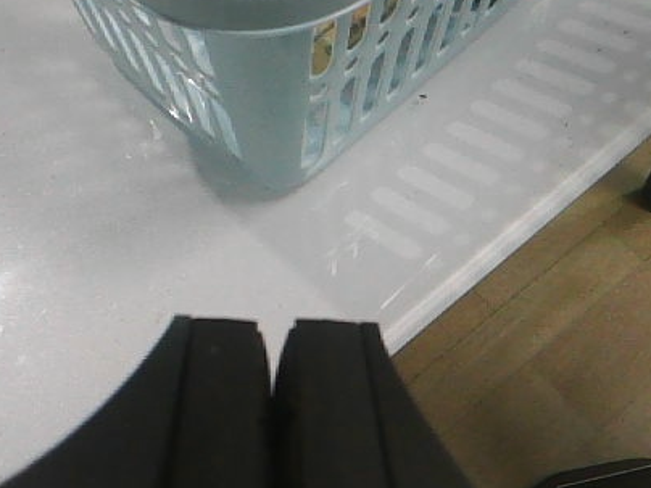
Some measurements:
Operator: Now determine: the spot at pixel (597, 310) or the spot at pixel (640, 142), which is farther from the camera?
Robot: the spot at pixel (597, 310)
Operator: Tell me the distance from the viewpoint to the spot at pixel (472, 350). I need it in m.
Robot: around 1.176 m
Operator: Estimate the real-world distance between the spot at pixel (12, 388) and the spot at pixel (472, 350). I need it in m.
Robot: around 0.894 m
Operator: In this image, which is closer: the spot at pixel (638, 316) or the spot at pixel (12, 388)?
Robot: the spot at pixel (12, 388)
